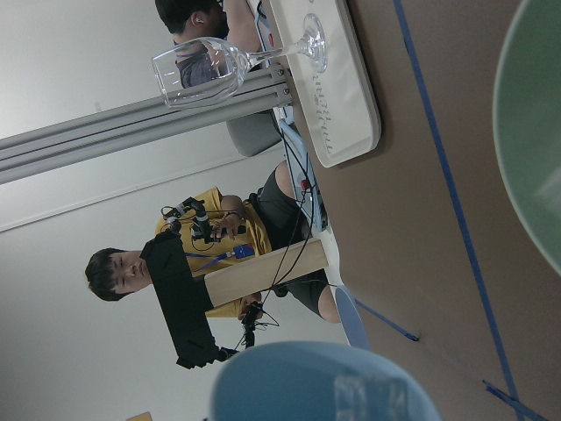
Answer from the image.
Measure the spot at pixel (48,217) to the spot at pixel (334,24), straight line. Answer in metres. 2.506
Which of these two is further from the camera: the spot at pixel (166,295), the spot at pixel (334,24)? spot at pixel (166,295)
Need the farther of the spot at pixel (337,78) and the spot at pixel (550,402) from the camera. spot at pixel (337,78)
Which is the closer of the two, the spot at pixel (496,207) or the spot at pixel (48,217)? spot at pixel (496,207)
